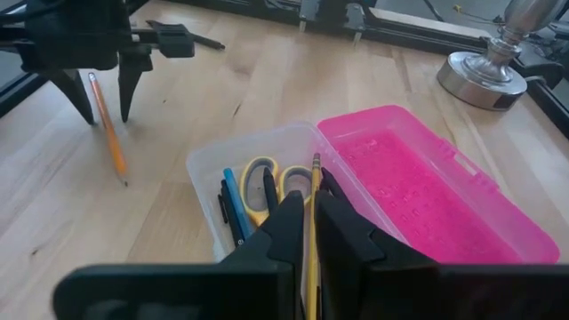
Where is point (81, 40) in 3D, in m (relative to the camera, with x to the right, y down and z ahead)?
(-0.169, -0.100, 0.239)

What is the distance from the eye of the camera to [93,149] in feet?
0.928

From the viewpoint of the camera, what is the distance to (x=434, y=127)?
39.6cm

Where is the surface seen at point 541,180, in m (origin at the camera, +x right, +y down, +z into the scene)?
(0.320, 0.025, 0.355)

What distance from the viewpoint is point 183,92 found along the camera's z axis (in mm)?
366

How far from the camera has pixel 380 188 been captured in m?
0.303

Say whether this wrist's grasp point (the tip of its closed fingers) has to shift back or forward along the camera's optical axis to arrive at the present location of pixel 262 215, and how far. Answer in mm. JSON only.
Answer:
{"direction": "forward", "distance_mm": 139}

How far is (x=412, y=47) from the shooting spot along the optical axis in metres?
0.565

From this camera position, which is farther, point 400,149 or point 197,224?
point 400,149

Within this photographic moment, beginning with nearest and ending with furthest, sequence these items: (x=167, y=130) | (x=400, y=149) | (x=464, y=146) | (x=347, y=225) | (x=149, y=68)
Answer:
1. (x=347, y=225)
2. (x=149, y=68)
3. (x=167, y=130)
4. (x=400, y=149)
5. (x=464, y=146)

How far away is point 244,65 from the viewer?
0.433 m

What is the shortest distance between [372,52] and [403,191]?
12.80 inches

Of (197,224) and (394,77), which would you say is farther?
(394,77)

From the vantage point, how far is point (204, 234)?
24.1cm

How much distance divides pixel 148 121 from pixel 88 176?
0.088 metres

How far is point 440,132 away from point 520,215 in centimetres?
15.4

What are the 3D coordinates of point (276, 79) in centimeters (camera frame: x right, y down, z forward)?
(-1.2, -11.7, 41.9)

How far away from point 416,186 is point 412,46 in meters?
0.373

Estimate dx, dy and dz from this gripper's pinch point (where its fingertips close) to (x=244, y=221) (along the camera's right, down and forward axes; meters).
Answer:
(-0.043, 0.033, 0.132)

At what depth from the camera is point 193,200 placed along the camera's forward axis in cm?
26.1

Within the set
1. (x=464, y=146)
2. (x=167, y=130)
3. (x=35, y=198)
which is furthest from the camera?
(x=464, y=146)

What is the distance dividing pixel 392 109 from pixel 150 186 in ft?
0.940

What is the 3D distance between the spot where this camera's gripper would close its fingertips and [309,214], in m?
0.153

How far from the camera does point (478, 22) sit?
3.372 metres

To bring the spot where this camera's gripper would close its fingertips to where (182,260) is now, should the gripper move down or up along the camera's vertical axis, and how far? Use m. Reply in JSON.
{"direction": "down", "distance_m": 0.060}

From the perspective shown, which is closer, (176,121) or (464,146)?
(176,121)

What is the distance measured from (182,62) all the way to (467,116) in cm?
42.6
